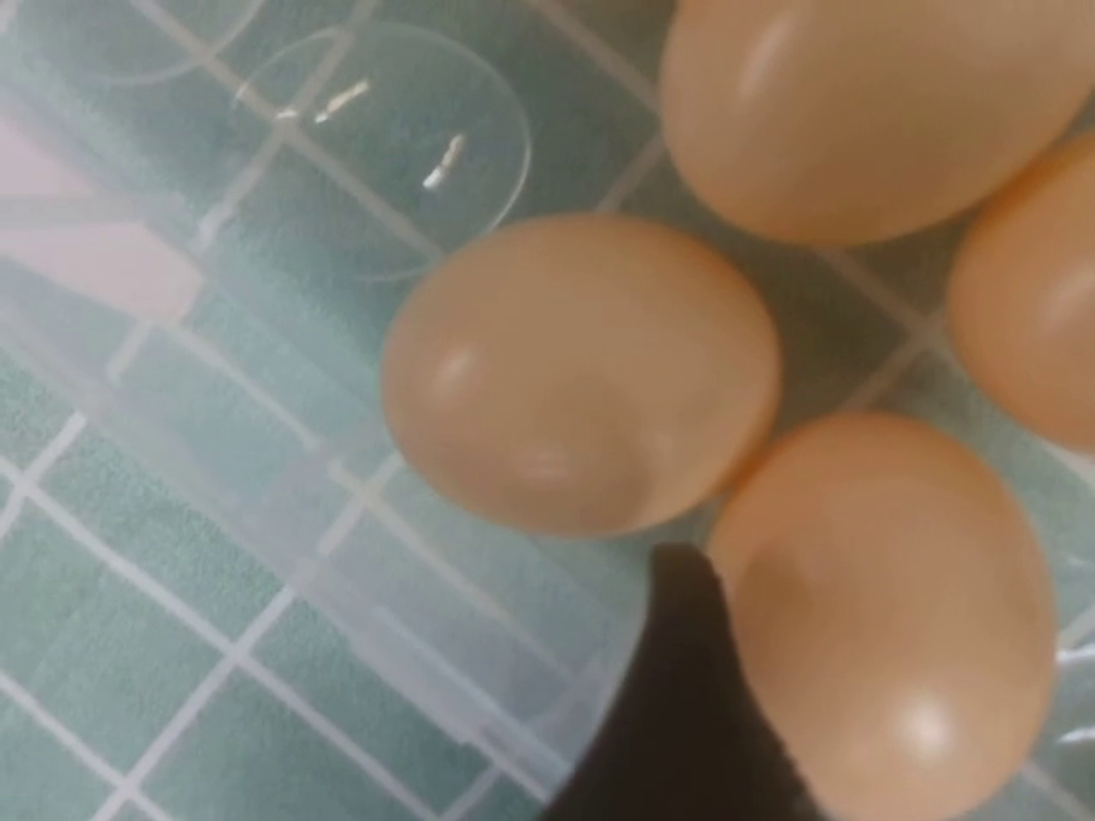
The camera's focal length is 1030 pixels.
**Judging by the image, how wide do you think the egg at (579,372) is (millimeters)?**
49 millimeters

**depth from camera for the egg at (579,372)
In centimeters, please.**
11.8 centimeters

